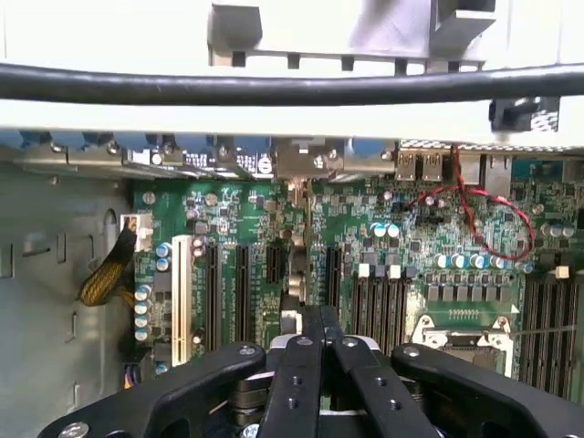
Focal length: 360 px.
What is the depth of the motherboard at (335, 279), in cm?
25.1
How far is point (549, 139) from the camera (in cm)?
9.7
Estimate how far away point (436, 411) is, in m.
0.10
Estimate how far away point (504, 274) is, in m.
0.25
